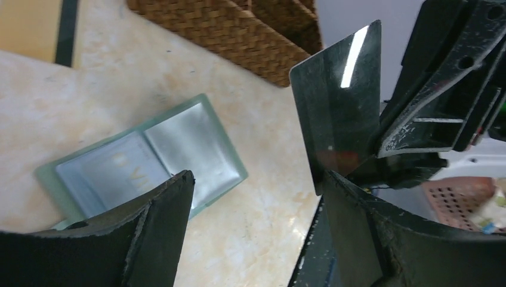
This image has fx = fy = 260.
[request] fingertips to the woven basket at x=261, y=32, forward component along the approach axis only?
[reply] ~221 mm.
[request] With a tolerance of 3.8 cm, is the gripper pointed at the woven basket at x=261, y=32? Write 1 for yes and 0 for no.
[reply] 1
